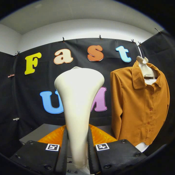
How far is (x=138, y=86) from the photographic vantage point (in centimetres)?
32.1

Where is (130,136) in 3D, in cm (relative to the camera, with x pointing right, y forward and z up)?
(24.0, 29.7, -28.6)

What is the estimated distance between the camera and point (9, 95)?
721 mm

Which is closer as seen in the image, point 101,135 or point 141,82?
point 101,135

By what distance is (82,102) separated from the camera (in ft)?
0.384

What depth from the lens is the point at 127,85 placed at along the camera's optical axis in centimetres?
33.9

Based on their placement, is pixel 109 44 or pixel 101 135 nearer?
pixel 101 135

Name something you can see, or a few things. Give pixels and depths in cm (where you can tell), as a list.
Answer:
- grey table (39, 132): 38.6 cm
- steamer (78, 102): 11.5 cm
- pale hanger form (146, 70)
- shirt (140, 106): 32.1 cm

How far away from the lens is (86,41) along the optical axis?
880mm

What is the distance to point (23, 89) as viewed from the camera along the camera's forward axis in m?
0.832

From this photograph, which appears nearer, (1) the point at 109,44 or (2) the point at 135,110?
(2) the point at 135,110

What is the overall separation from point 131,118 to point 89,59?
2.666 ft

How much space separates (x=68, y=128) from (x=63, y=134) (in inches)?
0.58

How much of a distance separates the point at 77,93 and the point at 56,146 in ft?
0.293

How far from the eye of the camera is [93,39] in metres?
0.886

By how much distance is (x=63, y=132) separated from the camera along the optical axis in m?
0.098

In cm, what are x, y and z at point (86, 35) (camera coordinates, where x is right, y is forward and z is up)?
(1.9, 90.1, 85.9)

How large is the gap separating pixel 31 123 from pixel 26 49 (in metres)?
1.352
